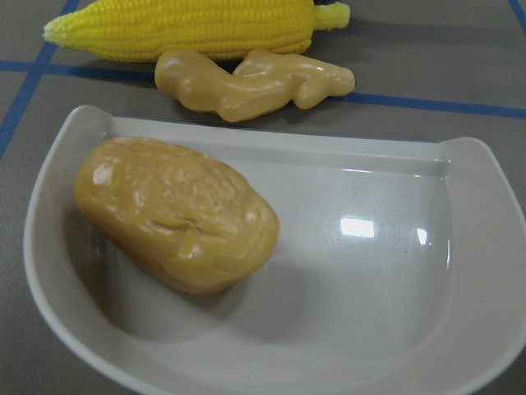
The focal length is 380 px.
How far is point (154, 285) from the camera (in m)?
0.19
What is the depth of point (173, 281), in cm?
16.6
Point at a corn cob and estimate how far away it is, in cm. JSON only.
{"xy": [121, 30], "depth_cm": 23.9}
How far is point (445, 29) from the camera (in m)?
0.33
